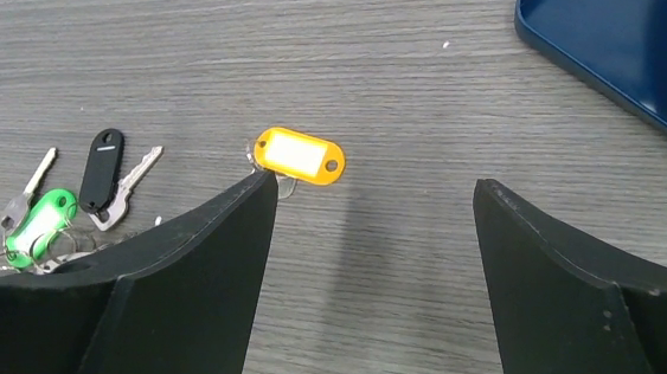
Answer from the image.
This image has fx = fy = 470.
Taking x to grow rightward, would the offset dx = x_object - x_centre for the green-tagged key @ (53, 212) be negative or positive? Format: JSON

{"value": "negative"}

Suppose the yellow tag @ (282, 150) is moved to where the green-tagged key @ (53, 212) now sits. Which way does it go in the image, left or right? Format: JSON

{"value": "left"}

